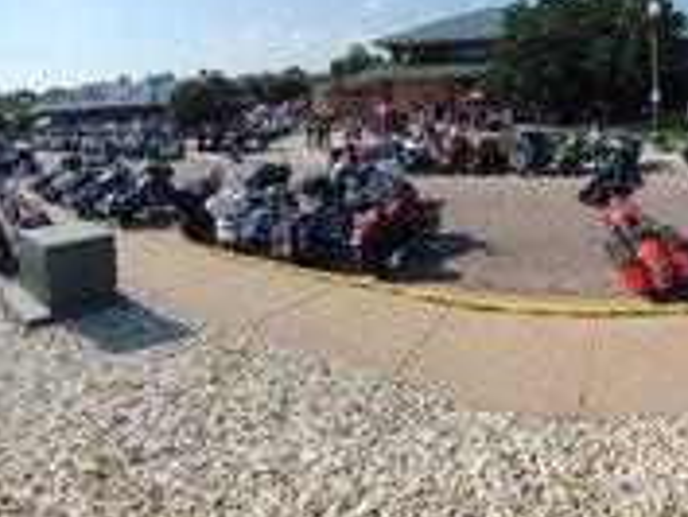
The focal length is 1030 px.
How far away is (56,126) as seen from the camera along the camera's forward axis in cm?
7719

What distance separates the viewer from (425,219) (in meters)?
14.2

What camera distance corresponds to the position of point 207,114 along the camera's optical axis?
5779 cm

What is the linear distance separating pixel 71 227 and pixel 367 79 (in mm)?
50245

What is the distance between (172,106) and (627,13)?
2492 centimetres

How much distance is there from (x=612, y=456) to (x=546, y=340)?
2790 millimetres

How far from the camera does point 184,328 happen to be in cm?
1037

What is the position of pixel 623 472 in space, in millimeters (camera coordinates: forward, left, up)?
(6540, -1708, -1324)

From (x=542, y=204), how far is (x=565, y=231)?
12.0 ft

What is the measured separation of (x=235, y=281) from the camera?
12482 millimetres

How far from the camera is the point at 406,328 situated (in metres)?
10.1

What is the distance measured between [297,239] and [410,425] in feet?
20.4

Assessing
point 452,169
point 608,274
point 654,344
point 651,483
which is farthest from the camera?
point 452,169

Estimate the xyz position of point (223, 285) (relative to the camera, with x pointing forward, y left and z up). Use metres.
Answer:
(12.29, 1.48, -0.33)

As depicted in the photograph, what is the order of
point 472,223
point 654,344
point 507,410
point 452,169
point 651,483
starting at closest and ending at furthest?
point 651,483 → point 507,410 → point 654,344 → point 472,223 → point 452,169

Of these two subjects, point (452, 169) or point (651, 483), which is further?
point (452, 169)

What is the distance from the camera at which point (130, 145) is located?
3978 cm

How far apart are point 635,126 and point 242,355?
1634 inches

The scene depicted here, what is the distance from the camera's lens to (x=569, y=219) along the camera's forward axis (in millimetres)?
16817

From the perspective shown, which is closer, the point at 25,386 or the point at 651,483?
the point at 651,483

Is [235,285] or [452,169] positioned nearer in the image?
[235,285]

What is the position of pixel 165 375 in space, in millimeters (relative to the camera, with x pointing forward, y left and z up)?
(8798, 1568, -1011)

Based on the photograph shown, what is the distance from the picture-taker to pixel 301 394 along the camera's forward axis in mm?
8210
